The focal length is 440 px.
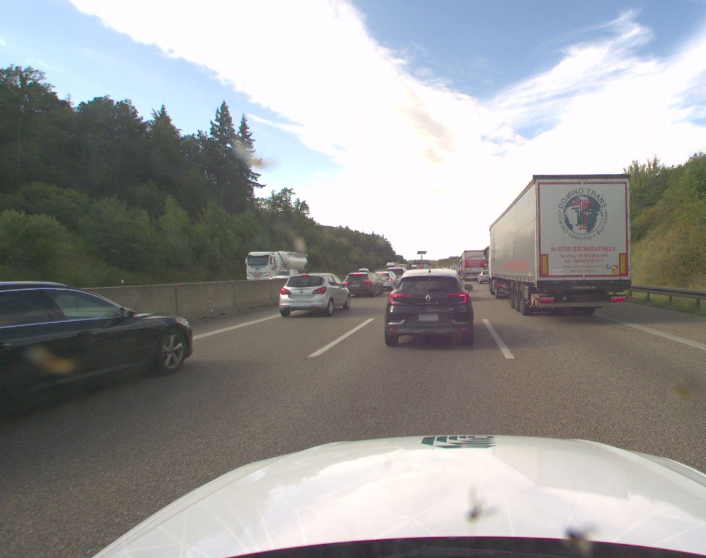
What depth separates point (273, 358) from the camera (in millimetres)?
8364

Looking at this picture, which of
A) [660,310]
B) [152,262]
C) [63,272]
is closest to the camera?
[660,310]

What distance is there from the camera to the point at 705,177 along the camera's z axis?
29344 mm

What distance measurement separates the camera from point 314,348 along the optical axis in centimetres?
914

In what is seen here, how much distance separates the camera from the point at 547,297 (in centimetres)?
1102

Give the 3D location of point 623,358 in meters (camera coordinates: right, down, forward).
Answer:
(4.53, 1.33, 6.65)

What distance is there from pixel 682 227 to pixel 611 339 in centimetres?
2601

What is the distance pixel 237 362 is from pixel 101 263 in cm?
4126

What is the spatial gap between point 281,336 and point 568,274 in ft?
24.2

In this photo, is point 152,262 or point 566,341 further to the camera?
point 152,262

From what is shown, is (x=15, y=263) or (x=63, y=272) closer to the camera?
(x=15, y=263)

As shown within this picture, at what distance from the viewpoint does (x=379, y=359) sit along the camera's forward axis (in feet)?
25.3

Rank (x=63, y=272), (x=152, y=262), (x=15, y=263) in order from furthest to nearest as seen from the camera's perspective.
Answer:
(x=152, y=262) → (x=63, y=272) → (x=15, y=263)

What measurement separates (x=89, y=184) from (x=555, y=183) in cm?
8400

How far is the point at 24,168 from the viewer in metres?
68.3

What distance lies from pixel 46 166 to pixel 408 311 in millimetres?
87218

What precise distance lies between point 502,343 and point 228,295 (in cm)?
1191

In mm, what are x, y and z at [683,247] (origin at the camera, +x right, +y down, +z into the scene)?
(18541, -1726, 21474)

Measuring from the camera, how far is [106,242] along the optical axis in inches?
1828

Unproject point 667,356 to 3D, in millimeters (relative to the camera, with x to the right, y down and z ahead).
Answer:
(5323, 1328, 6577)

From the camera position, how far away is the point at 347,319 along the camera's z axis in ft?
47.2

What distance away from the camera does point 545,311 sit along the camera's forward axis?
1470 centimetres

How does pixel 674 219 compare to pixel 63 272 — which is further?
pixel 63 272
